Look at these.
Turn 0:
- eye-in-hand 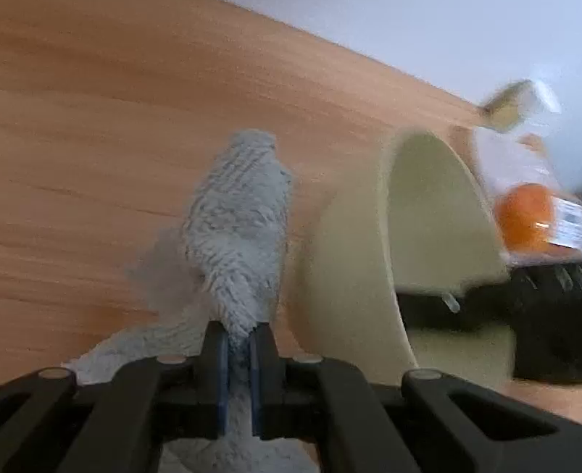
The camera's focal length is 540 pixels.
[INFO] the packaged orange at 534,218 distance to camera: 409 millimetres
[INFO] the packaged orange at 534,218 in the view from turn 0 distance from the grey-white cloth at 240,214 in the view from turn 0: 332 millimetres
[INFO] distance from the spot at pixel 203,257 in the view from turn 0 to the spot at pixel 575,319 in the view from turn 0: 141 millimetres
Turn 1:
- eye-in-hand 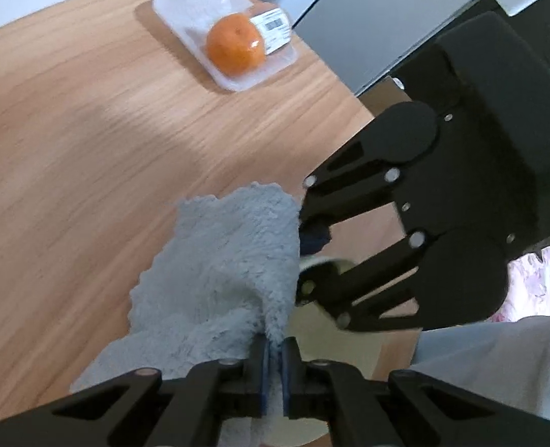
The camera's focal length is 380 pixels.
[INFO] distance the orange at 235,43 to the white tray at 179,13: 73 millimetres
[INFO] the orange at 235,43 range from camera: 303 millimetres
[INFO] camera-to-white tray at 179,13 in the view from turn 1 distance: 315 millimetres
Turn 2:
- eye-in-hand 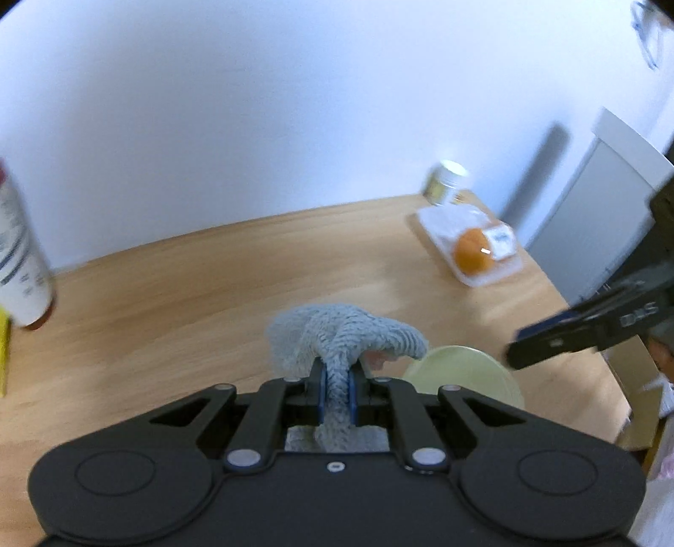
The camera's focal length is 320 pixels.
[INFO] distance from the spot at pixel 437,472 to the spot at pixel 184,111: 302 millimetres
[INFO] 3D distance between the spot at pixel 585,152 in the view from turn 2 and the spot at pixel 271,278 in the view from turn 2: 920 millimetres
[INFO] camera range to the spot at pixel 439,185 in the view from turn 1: 153 millimetres
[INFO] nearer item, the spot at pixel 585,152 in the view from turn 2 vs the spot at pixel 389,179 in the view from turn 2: the spot at pixel 389,179 in the view from turn 2
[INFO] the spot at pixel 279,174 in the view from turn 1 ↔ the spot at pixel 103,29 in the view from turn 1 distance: 212 millimetres
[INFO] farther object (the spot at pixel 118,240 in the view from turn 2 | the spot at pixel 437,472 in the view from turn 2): the spot at pixel 118,240 in the view from turn 2
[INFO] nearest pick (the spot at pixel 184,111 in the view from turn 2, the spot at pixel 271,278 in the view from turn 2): the spot at pixel 184,111 in the view from turn 2
